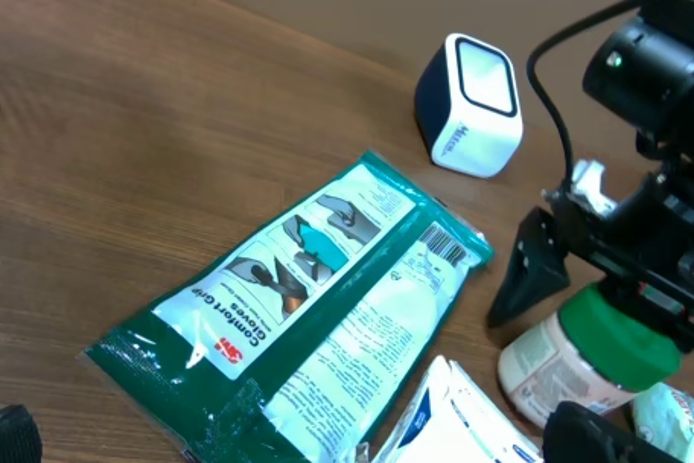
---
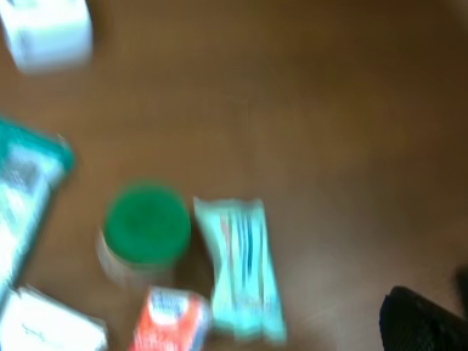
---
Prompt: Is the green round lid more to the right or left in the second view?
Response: Left.

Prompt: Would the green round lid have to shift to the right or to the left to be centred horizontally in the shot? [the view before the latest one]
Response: Left.

